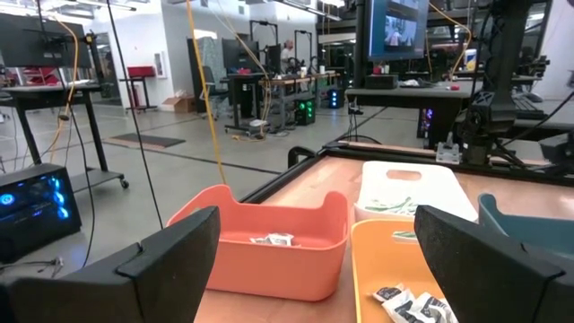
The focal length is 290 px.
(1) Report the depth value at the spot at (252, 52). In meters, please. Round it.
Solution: 3.91 m
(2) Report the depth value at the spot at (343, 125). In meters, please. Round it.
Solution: 4.09 m
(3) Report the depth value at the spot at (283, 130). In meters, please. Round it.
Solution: 3.89 m
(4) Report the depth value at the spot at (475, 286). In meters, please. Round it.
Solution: 0.08 m
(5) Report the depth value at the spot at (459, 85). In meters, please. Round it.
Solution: 1.12 m
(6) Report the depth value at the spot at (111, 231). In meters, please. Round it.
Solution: 1.80 m
